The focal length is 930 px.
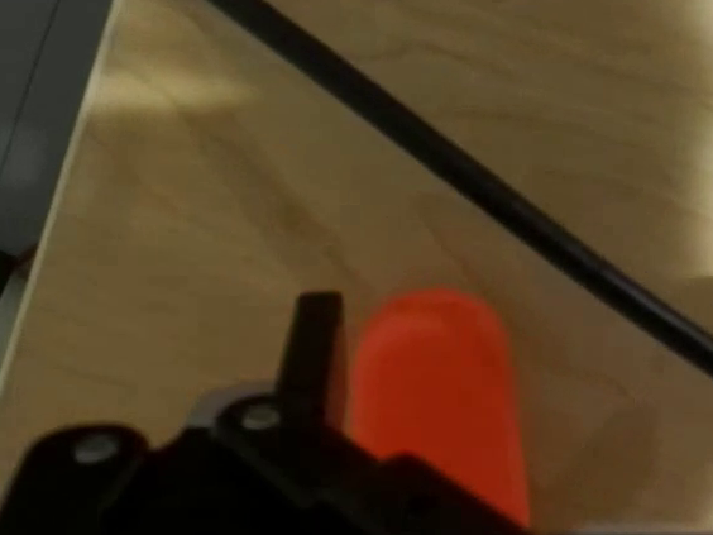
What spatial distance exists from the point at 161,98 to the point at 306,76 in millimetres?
30

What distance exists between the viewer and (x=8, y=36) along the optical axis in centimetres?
74.6

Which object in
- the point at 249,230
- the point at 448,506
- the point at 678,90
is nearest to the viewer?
the point at 448,506

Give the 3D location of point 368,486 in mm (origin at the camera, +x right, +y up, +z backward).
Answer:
(1, -22, -95)

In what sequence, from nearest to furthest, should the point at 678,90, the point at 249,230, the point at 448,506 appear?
the point at 448,506
the point at 678,90
the point at 249,230

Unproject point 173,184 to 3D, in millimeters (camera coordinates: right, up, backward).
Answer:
(-38, 18, -197)

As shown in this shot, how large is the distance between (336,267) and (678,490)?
94 millimetres

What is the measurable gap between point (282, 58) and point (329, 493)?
111mm

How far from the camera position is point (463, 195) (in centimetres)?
18.9

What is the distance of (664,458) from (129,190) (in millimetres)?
132

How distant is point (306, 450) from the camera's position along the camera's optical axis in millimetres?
110

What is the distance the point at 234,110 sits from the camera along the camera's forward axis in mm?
189

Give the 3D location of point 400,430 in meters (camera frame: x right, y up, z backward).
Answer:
(0.009, -0.033, -0.187)

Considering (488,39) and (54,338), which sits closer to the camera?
(488,39)

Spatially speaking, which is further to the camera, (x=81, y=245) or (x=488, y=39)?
(x=81, y=245)

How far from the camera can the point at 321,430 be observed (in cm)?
11.5

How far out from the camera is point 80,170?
198mm

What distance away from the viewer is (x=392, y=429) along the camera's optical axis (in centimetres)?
18.8

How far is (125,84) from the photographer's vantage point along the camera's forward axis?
0.19m

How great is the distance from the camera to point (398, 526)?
0.09m

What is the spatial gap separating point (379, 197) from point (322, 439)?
88 millimetres

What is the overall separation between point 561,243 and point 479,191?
2.0 cm

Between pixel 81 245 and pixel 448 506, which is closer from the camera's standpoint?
pixel 448 506
